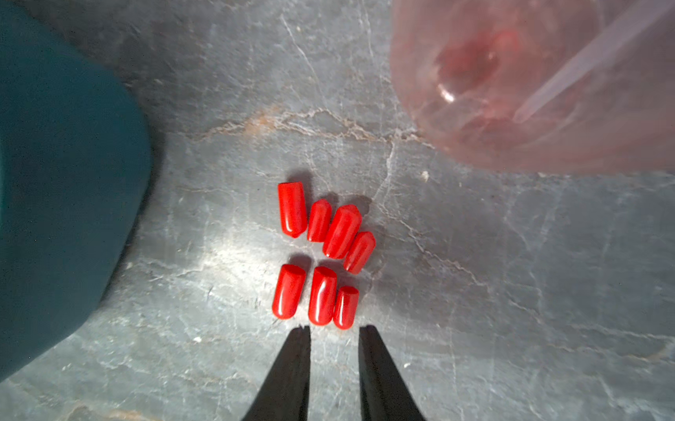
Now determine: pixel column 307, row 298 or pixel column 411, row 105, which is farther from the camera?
pixel column 307, row 298
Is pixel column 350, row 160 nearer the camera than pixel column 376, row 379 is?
no
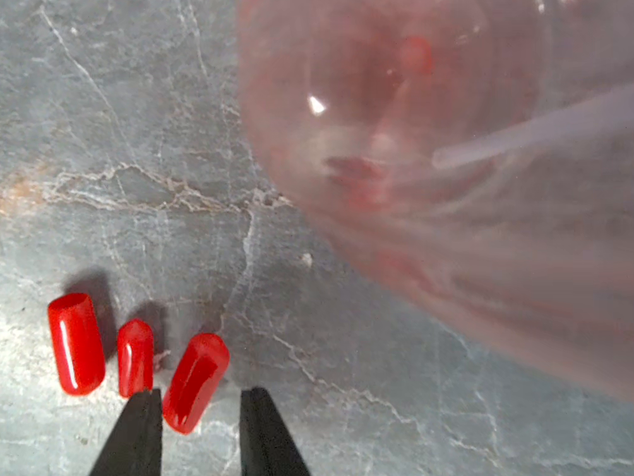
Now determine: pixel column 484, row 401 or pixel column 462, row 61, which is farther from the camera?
pixel column 484, row 401
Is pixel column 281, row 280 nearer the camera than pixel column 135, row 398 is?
no
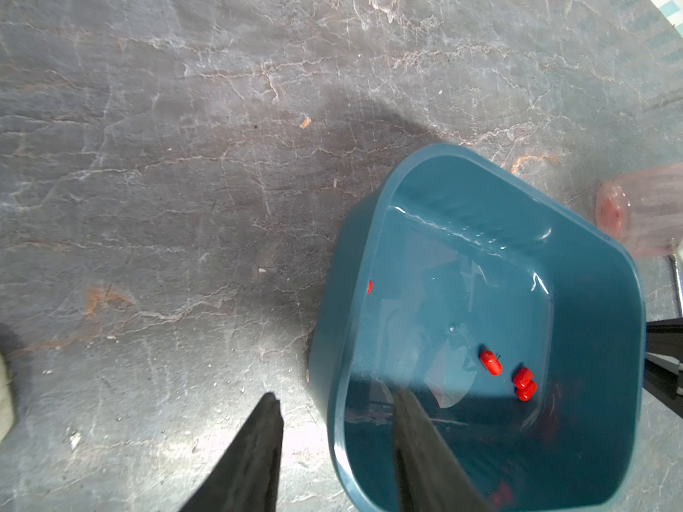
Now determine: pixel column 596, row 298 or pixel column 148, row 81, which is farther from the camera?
pixel column 596, row 298
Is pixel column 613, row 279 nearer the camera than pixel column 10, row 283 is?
no
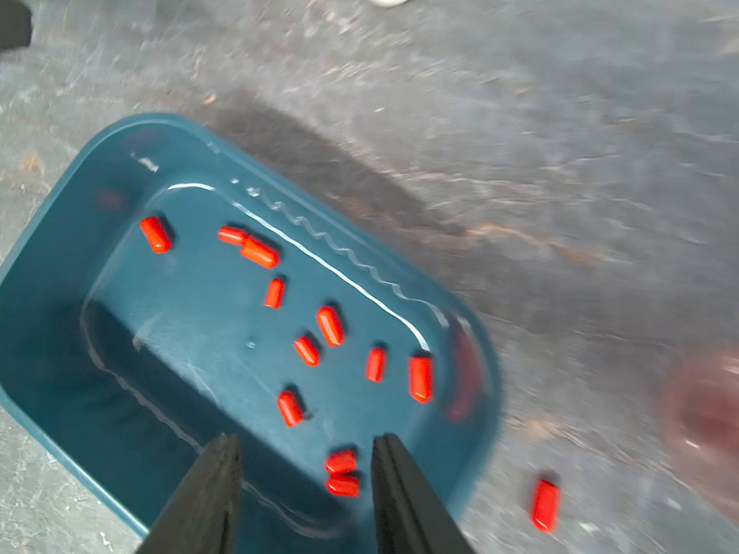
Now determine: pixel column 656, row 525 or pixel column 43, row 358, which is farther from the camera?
pixel column 656, row 525
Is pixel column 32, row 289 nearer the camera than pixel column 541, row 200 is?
yes
